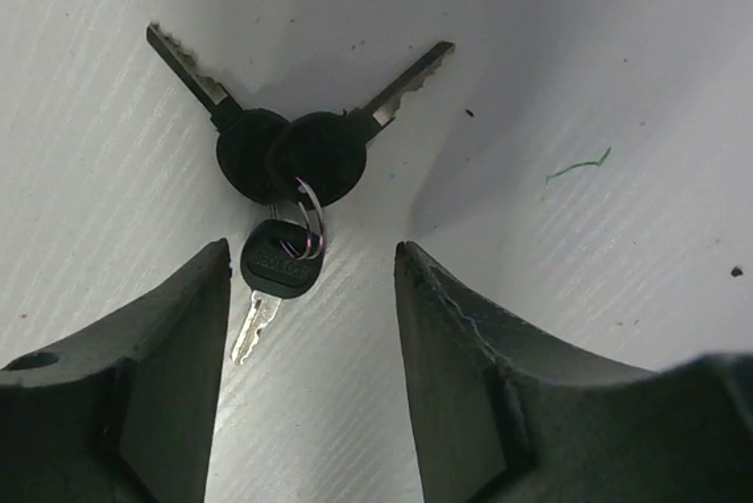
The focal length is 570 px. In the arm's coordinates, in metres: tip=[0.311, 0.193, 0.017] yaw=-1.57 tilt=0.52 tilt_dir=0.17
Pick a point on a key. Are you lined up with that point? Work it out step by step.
Key: pixel (318, 149)
Spot straight below the gripper: (314, 241)
Error right in the image ≈ 0.001 m
Error up in the image ≈ 0.027 m
Image right, in the arm's axes = (cos(yaw), sin(yaw)) = (cos(-1.57), sin(-1.57)) = (0.001, -1.000)
Image up, in the arm's axes = (-sin(yaw), cos(yaw)) = (1.000, 0.001)
Move = error right * image right + error up * image up = 0.001 * (0.001, -1.000) + 0.027 * (1.000, 0.001) = (0.027, -0.001) m
New position = tip + move = (0.311, 0.193) + (0.027, -0.001) = (0.338, 0.192) m
Distance to move = sqrt(0.027^2 + (-0.001)^2) = 0.027 m
Lined up (within 0.02 m)? 0.027 >= 0.02, so no
